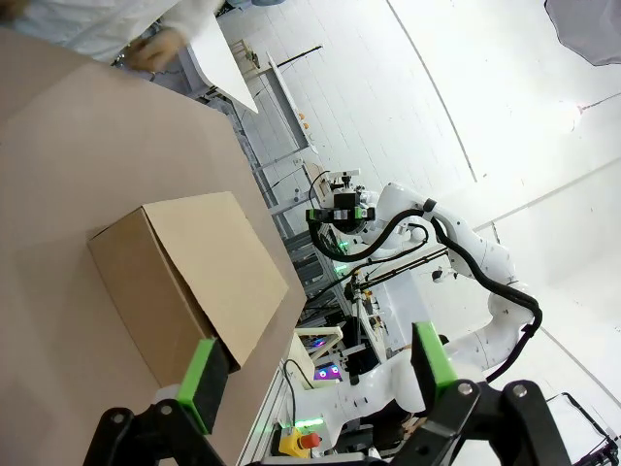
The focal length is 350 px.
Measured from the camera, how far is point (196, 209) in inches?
15.57

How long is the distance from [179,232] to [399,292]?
2544 millimetres

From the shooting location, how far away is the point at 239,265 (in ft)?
1.42

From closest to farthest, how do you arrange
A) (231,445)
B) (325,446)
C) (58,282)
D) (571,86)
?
(58,282), (231,445), (325,446), (571,86)

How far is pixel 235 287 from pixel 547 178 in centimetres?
445.0

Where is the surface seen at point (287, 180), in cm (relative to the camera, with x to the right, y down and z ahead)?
(-26.5, -63.5, 382.4)

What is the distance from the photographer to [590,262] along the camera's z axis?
356.2 cm

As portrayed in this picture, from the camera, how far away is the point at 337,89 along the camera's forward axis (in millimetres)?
3917

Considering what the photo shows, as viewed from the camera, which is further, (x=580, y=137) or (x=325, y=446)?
(x=580, y=137)

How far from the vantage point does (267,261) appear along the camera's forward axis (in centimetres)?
54.3

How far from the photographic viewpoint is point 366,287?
111.89 inches

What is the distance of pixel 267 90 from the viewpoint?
3.75 meters

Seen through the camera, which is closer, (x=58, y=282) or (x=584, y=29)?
(x=58, y=282)

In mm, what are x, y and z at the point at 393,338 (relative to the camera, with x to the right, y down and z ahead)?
(612, 752, 2527)

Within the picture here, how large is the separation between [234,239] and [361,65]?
401.7 centimetres

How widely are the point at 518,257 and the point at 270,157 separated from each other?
3200 mm

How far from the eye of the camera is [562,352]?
2.69m

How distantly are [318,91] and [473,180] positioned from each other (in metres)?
2.11

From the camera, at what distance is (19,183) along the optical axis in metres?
0.24

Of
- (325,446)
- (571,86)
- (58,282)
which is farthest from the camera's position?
(571,86)

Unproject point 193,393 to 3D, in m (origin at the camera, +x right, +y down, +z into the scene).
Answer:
(-0.040, 0.053, 0.107)

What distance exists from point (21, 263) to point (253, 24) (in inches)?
183.61
